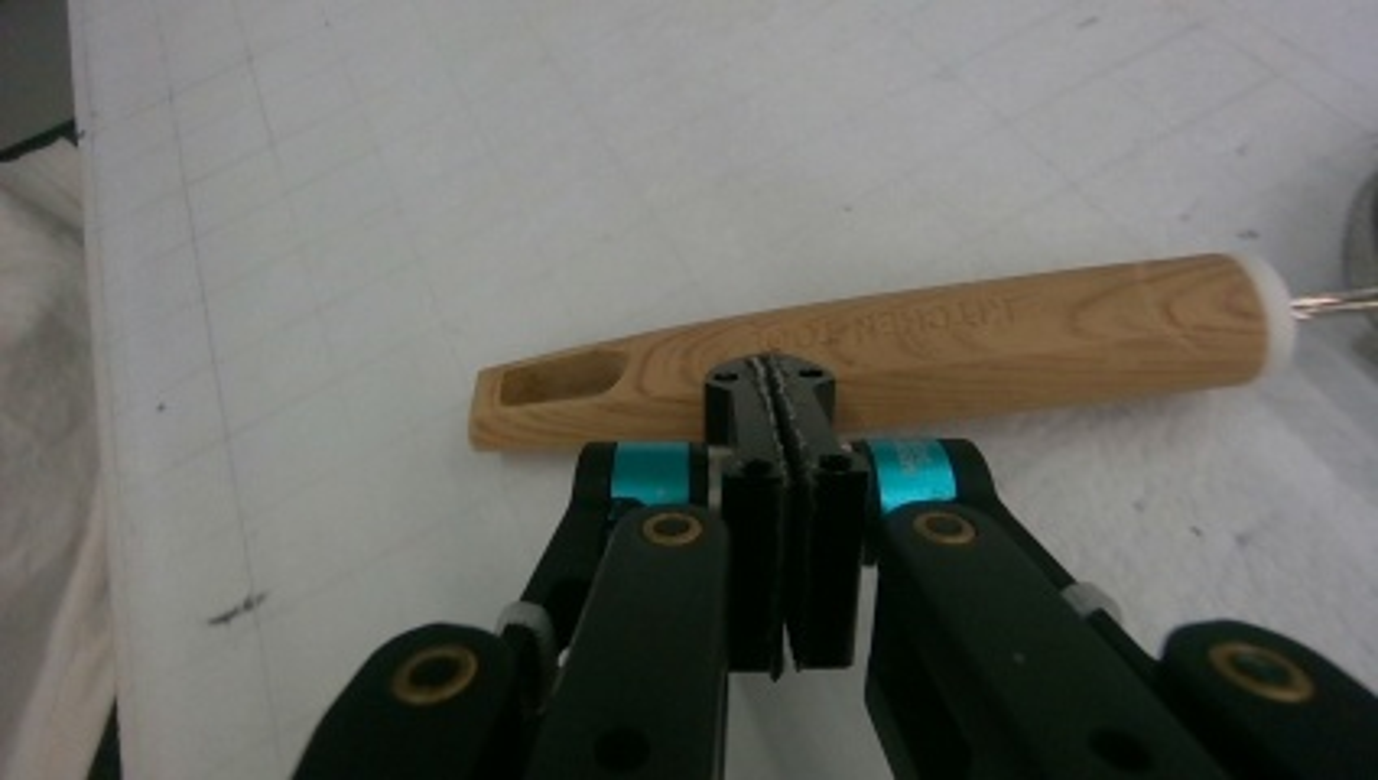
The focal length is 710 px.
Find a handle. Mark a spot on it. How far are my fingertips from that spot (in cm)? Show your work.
Where the fingertips would meet: at (743, 444), depth ≈ 11.2 cm
Handle: at (1155, 326), depth ≈ 9.6 cm
Forward = object depth - fingertip depth = 9.6 - 11.2 = -1.6 cm
Right of the fingertips ≈ 5.5 cm
Down from the fingertips ≈ -1.7 cm
Straight-line distance = √(forward² + right² + down²) = √((-1.6)² + 5.5² + (-1.7)²) = 6.0 cm
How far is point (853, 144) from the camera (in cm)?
14.6
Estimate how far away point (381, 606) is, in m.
0.12
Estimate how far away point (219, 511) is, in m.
0.13
